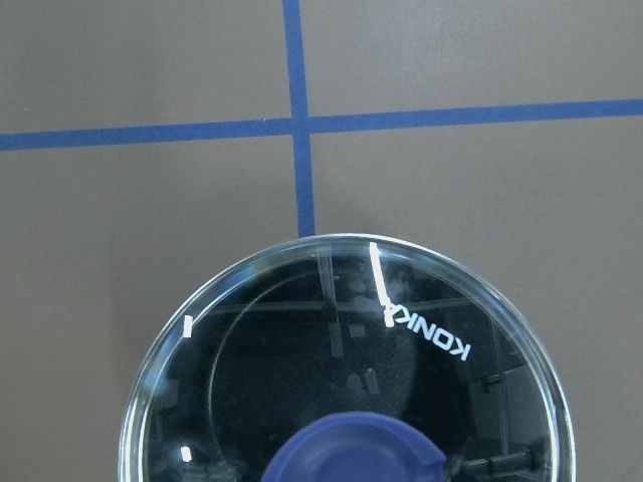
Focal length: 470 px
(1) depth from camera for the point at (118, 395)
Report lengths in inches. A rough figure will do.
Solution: Its depth is about 11 inches.
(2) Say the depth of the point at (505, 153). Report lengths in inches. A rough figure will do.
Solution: About 11 inches from the camera.
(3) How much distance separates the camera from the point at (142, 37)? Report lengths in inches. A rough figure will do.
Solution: 11 inches or so.
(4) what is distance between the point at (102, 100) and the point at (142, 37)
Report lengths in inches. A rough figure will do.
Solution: About 2 inches, straight-line.
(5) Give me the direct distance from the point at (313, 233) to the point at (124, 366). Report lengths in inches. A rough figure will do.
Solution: It comes to 5 inches.
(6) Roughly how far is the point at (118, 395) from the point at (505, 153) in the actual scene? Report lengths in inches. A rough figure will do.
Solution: ~11 inches
